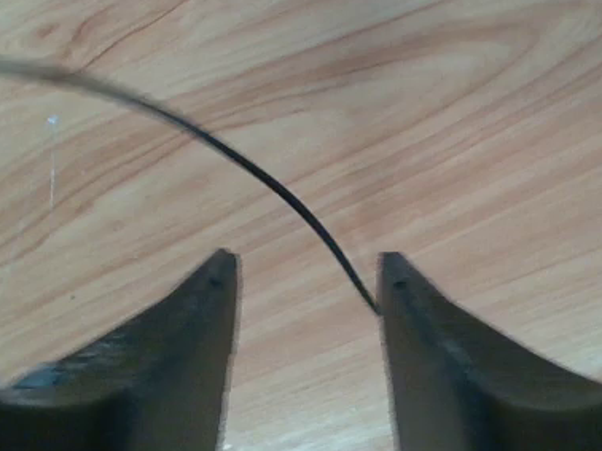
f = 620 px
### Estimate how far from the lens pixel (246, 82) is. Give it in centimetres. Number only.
19.1

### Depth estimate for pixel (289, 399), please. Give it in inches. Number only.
8.2

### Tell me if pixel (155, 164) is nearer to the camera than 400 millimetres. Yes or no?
yes

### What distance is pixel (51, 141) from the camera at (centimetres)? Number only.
20.3

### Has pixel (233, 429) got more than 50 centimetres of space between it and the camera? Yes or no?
no

